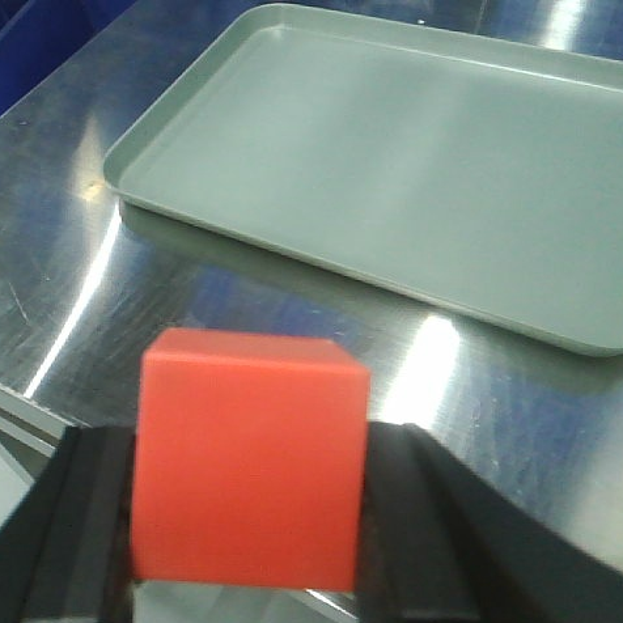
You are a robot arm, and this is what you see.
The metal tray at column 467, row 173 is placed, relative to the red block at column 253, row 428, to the right in this shot.
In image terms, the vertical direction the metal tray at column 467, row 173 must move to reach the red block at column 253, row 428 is down.
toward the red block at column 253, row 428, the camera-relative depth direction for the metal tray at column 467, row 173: closer
